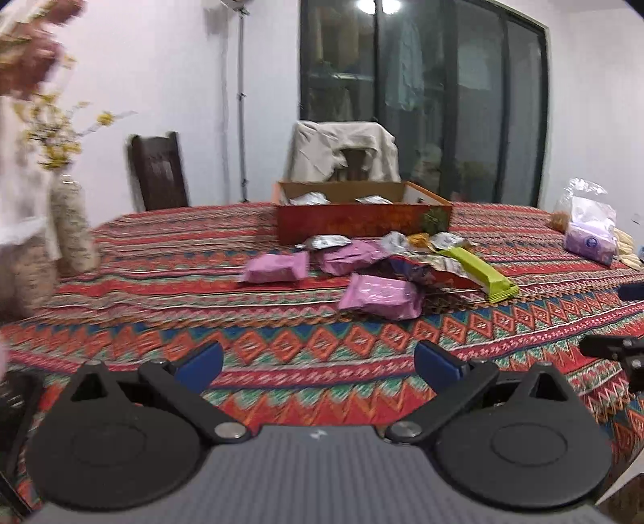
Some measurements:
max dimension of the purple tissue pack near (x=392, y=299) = 8.7 centimetres
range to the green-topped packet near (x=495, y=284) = 35.0 centimetres
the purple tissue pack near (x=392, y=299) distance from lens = 31.7 centimetres
